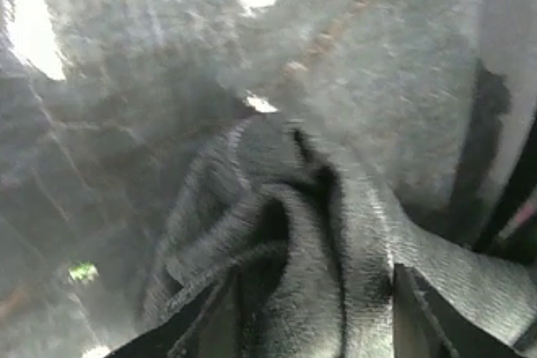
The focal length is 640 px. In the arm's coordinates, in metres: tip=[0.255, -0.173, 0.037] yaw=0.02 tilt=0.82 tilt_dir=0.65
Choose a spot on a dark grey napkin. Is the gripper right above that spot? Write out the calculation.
Dark grey napkin: at (279, 202)
Spot straight below the gripper: (316, 284)
Error right in the picture ≈ -0.002 m
Error up in the picture ≈ 0.017 m
Picture right, in the arm's axes = (cos(yaw), sin(yaw)) = (cos(0.02), sin(0.02)) = (1.000, 0.020)
Picture up, in the arm's axes = (-sin(yaw), cos(yaw)) = (-0.020, 1.000)
Move = error right × picture right + error up × picture up = -0.002 × (1.000, 0.020) + 0.017 × (-0.020, 1.000) = (-0.002, 0.017) m
New position = tip + move = (0.255, -0.173) + (-0.002, 0.017) = (0.253, -0.156) m
Distance to move = √((-0.002)² + 0.017²) = 0.017 m
Lined up (within 0.02 m)? 0.017 < 0.02, so yes
